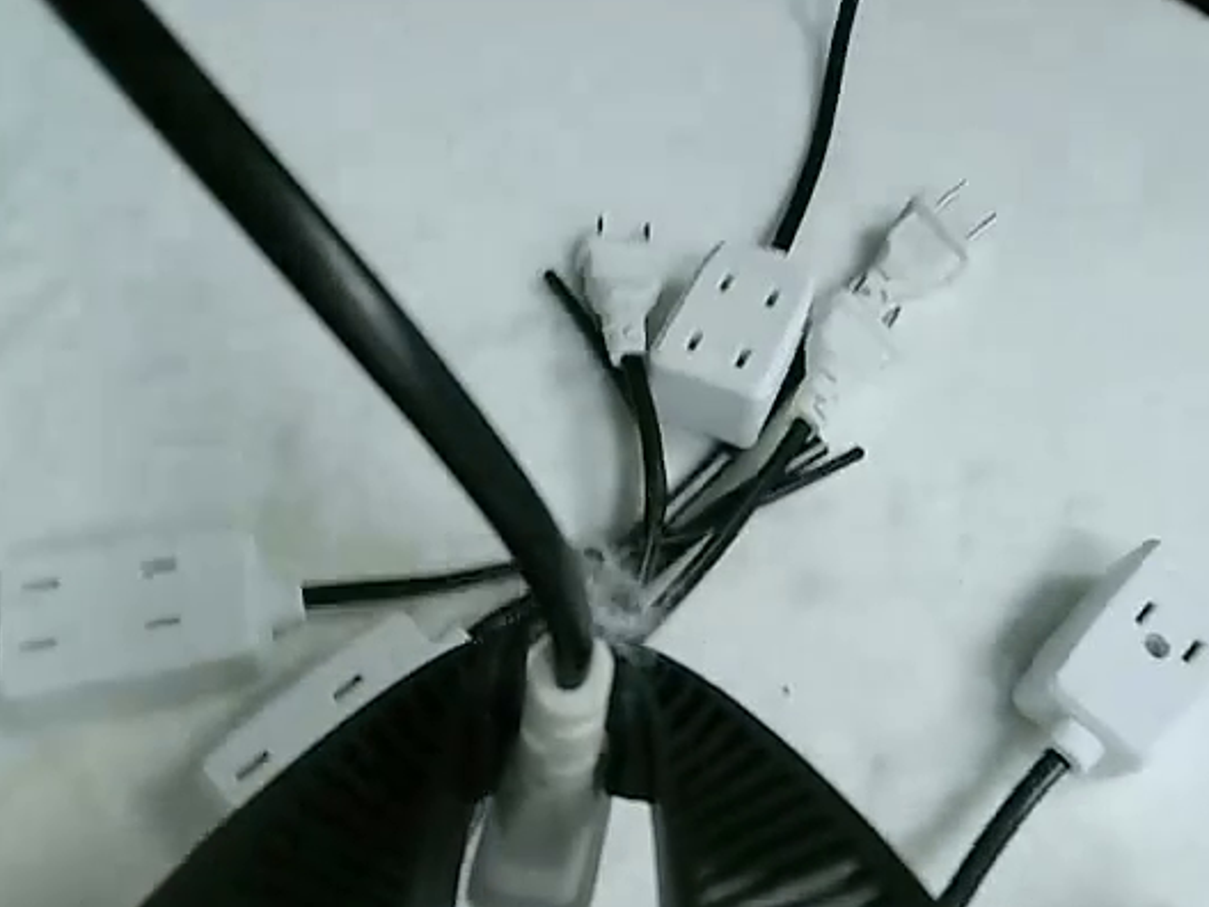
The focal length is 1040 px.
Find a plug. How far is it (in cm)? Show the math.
Position in the image: (539, 846)
Endpoints: (505, 770), (603, 791)
Size in pixels = √((603 - 505)² + (791 - 770)²) = 100 px
Physical size ≈ 1.2 cm
Depth = focal length · physical size / size in pixels = 1040 · 1.2 / 100 = 12.5 cm
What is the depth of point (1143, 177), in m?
0.32
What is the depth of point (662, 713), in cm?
11.8
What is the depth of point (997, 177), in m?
0.31
